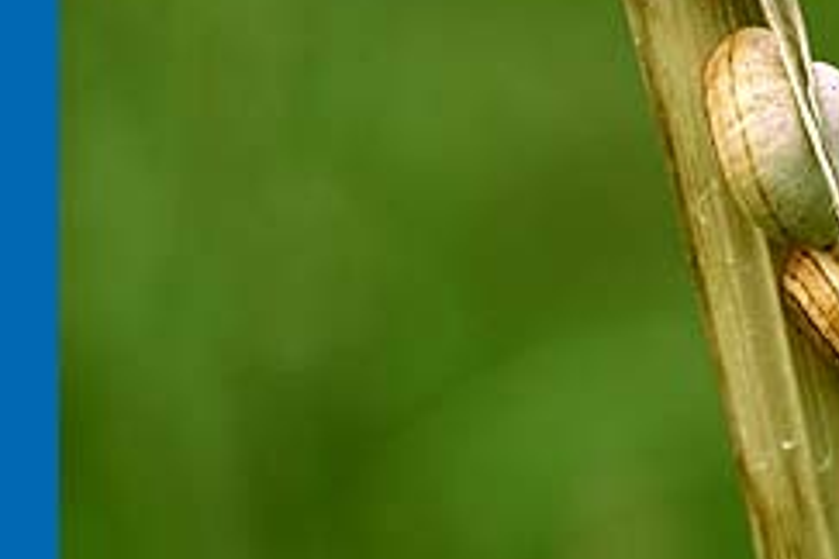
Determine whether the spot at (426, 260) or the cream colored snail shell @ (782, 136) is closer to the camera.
the cream colored snail shell @ (782, 136)

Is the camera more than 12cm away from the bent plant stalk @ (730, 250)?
yes

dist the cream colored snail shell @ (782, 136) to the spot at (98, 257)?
about 12.4cm

